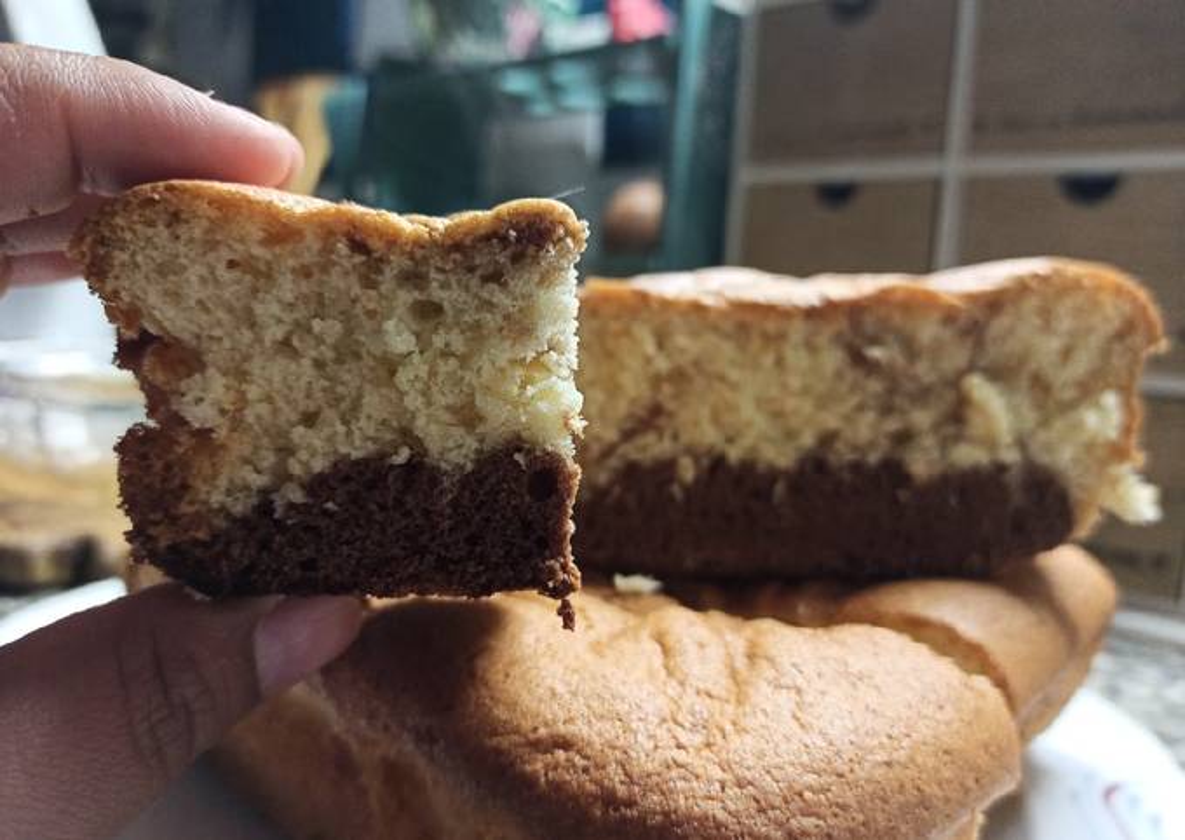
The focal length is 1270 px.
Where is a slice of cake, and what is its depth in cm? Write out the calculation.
Location: (859, 417)
Edges: (582, 443), (1137, 396)
Size in the image = sqrt((1137 - 582)**2 + (443 - 396)**2) = 557 px
Real size ~ 8.0 cm
Depth = focal length * real size / size in the image = 1270 * 8.0 / 557 = 18.2 cm
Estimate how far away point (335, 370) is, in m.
0.138
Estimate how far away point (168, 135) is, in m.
0.142
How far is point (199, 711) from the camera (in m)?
0.146
